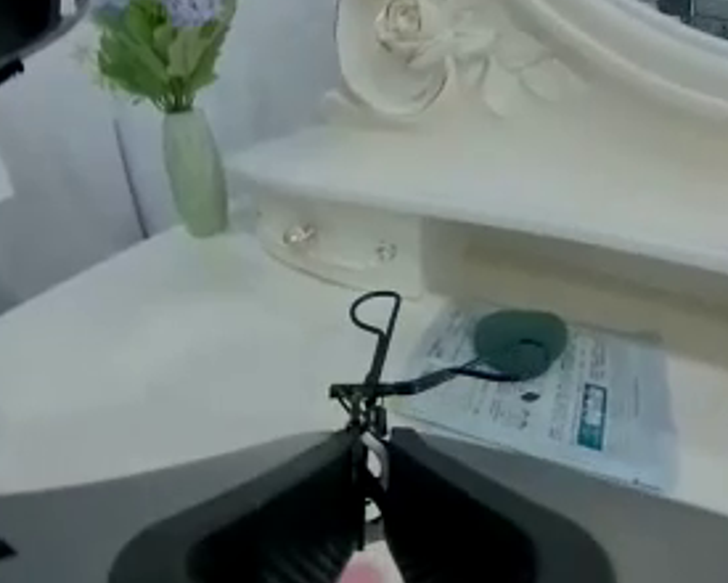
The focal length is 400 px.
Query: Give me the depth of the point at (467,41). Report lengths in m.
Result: 0.26 m
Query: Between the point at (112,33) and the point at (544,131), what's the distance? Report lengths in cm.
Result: 35 cm
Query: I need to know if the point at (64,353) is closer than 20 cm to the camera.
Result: no
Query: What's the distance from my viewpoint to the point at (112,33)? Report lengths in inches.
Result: 10 in
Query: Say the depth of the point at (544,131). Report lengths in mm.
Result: 270 mm
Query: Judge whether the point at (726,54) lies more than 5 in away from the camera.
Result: yes
